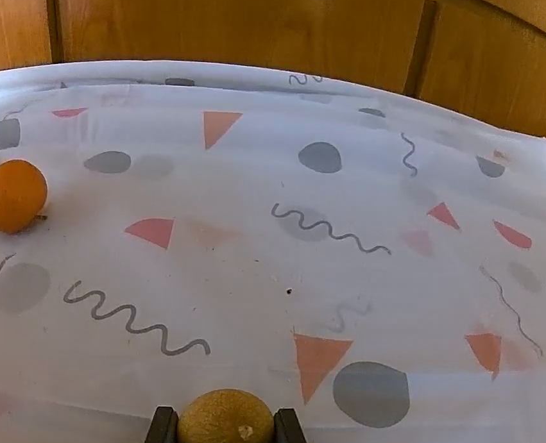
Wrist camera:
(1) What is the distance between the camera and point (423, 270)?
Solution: 0.198 metres.
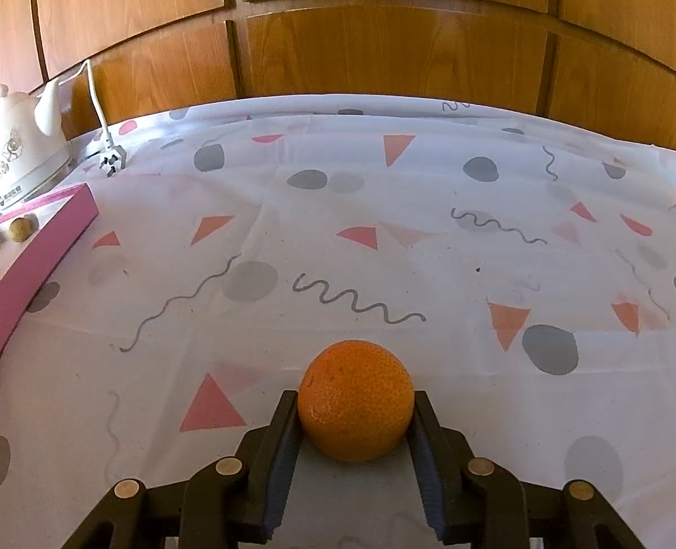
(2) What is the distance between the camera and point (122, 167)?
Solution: 0.338 metres.
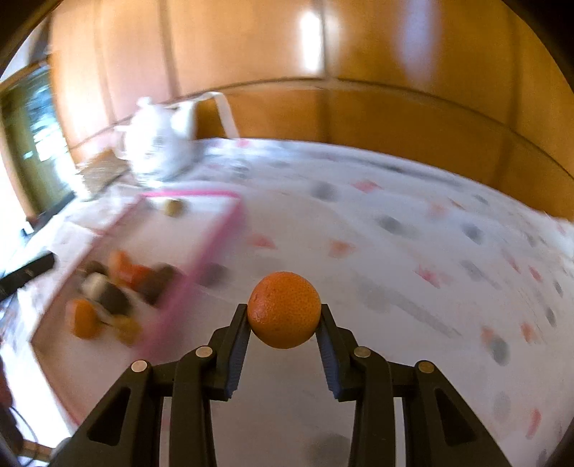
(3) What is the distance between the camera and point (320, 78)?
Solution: 0.313 metres.
